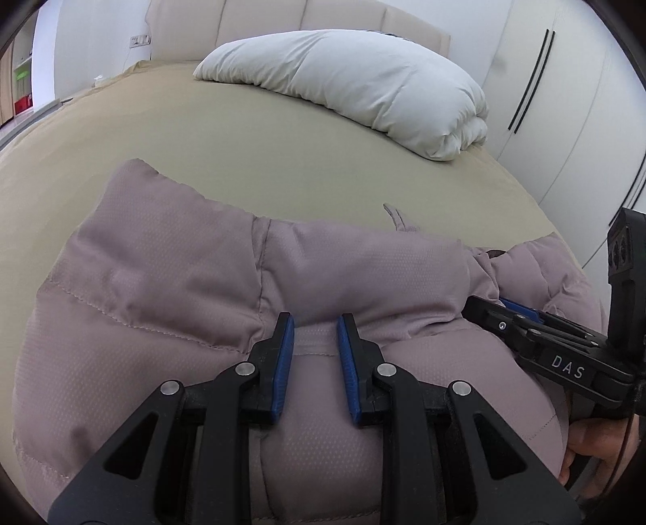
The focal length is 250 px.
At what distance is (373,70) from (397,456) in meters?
0.558

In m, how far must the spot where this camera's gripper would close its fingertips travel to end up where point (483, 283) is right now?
0.125

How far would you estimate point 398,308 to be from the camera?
0.389 ft

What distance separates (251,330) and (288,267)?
0.117 ft

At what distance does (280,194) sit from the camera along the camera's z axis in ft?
0.744

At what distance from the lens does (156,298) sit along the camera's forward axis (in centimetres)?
9.1

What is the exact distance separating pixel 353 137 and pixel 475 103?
323 millimetres

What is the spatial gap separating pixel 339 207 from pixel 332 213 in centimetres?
1.4

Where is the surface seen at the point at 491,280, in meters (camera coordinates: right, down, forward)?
(0.132, 0.016, 0.153)

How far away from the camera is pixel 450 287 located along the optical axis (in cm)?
12.5

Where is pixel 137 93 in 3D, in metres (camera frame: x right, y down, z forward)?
(-0.506, -0.473, 0.448)

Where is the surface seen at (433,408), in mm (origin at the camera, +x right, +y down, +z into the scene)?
(36, 46, 60)

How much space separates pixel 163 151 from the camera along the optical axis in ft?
0.803

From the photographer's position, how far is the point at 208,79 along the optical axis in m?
0.604

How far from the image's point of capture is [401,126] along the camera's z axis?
0.415 m

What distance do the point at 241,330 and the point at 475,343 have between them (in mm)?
123

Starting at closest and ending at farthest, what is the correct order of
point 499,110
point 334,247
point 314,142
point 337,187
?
point 334,247
point 337,187
point 314,142
point 499,110

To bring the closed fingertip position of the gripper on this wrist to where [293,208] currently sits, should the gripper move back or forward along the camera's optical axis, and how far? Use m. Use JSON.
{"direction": "forward", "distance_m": 0.087}

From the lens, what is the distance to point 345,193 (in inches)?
10.09

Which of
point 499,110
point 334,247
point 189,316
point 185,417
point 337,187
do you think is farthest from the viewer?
point 499,110

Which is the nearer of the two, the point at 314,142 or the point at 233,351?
the point at 233,351

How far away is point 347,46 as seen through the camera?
395mm

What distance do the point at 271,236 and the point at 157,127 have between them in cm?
33.7

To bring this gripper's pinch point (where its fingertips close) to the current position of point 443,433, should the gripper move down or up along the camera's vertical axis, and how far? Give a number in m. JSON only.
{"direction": "down", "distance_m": 0.019}

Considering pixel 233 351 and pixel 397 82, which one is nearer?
pixel 233 351

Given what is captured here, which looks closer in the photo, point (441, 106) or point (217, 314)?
point (217, 314)

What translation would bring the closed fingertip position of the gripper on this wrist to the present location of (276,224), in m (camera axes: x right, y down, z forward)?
(-0.021, -0.054, 0.002)
